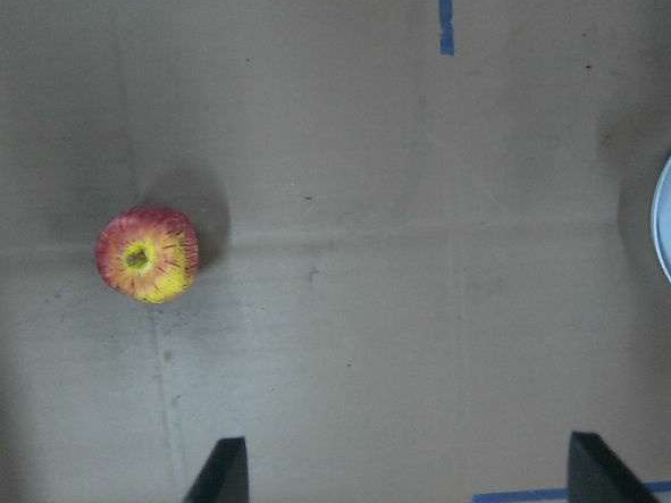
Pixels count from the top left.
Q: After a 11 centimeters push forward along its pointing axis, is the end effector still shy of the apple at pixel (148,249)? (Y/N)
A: Y
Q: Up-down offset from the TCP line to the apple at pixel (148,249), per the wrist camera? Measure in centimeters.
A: up 4.4 centimeters
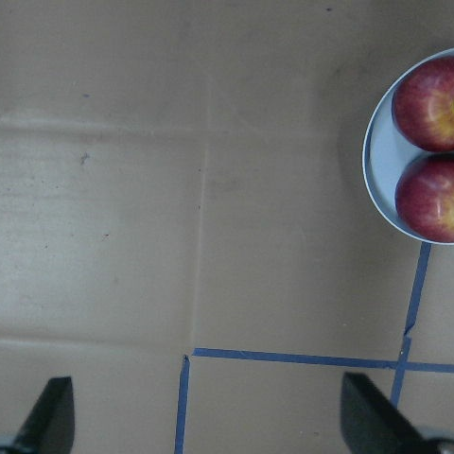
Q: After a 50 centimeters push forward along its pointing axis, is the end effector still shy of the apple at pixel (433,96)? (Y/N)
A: N
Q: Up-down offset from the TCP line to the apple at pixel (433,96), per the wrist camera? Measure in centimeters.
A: up 14.2 centimeters
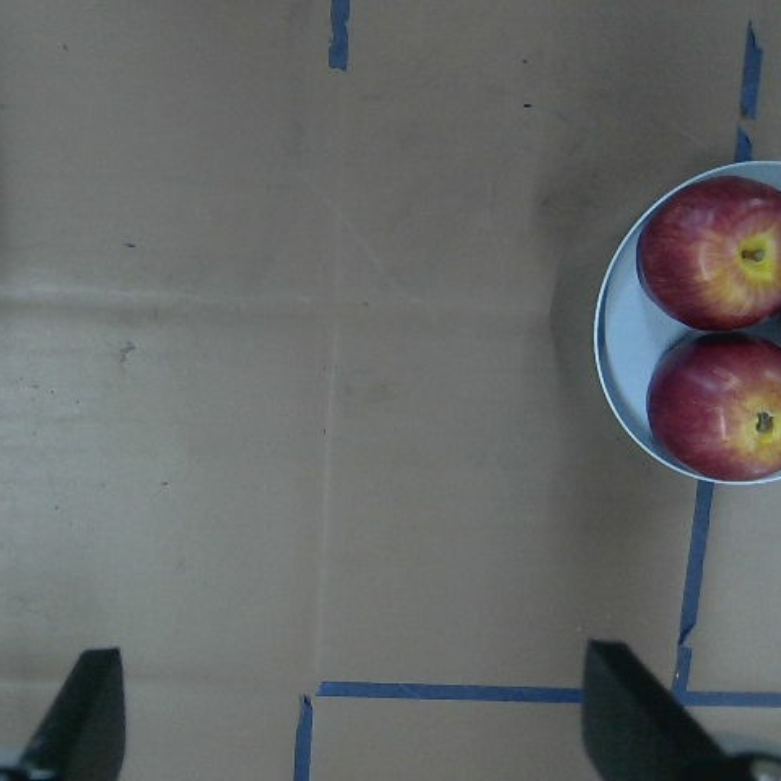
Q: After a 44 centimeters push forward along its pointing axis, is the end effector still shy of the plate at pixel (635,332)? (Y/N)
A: N
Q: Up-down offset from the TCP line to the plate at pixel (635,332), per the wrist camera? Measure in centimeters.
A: up 6.4 centimeters
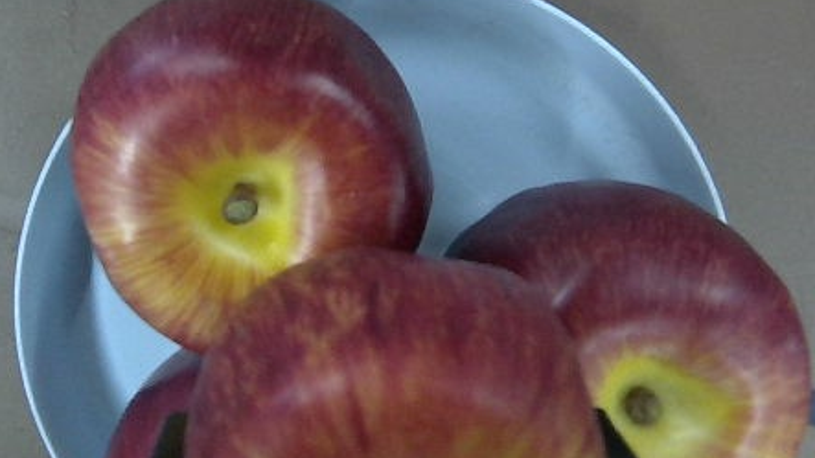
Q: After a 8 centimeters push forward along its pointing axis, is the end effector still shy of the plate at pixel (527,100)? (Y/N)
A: N
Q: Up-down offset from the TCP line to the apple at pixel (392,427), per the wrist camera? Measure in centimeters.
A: up 2.5 centimeters
